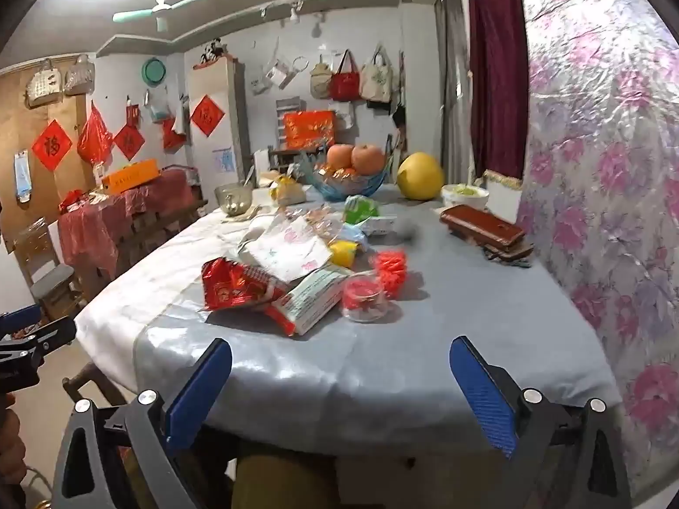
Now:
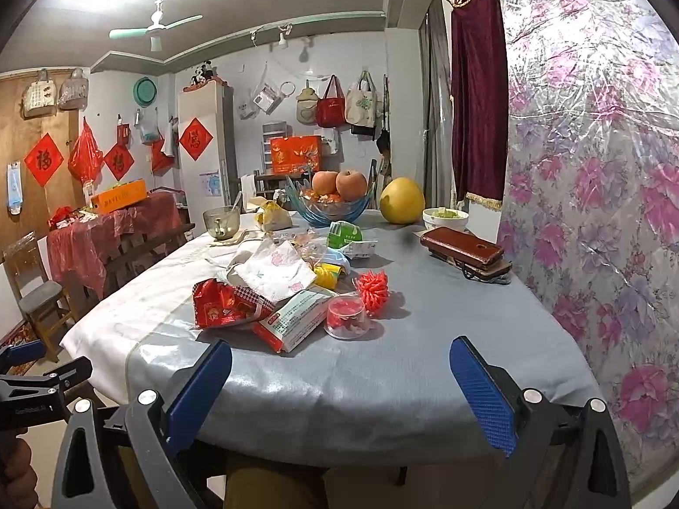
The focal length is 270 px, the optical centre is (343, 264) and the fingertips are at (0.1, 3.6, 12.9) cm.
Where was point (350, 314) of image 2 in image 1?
[367, 296]
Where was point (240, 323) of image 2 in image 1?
[251, 305]
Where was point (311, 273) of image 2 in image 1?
[326, 251]
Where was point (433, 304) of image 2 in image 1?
[452, 286]
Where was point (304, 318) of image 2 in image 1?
[318, 298]
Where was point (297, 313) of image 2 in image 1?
[311, 293]
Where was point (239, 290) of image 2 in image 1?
[249, 269]
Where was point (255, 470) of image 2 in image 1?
[267, 457]
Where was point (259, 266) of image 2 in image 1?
[272, 243]
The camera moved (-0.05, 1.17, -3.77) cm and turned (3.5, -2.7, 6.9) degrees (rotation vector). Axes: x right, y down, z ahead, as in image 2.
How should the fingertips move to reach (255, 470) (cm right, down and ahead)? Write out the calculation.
Same point in image 1: (267, 457)
Lens distortion: too large to triangulate
Depth by eye: about 22.6 cm
Right of the camera: about -9.9 cm
Down from the camera: about 23.3 cm
Offset = (right, down, depth) - fingertips = (-9.9, 23.3, 22.6) - (0.1, 3.6, 12.9) = (-10.0, 19.7, 9.7) cm
Between the fingers? no
